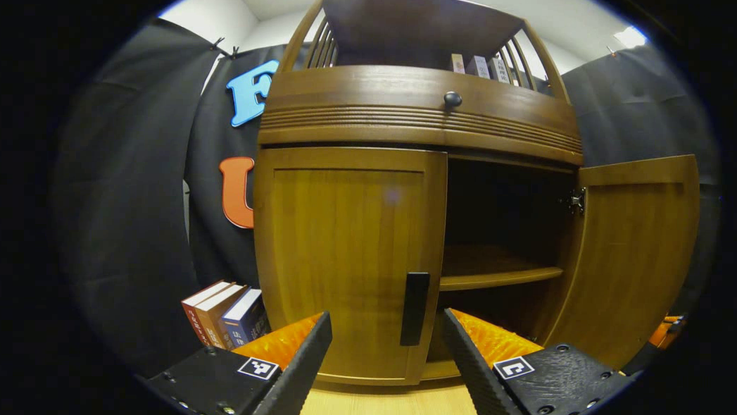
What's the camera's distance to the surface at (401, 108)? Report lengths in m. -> 0.282m
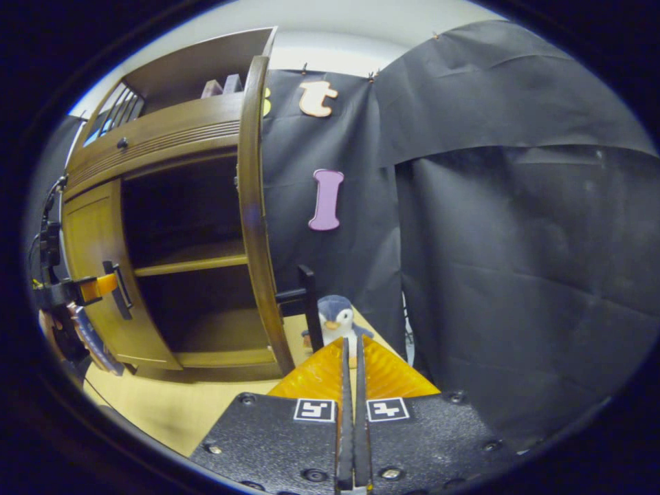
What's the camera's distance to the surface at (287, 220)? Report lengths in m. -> 0.984m
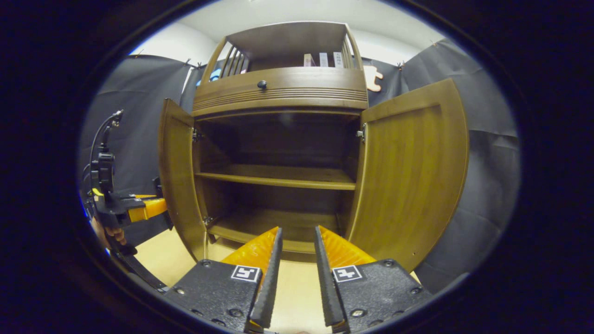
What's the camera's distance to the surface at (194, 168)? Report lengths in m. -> 0.427m
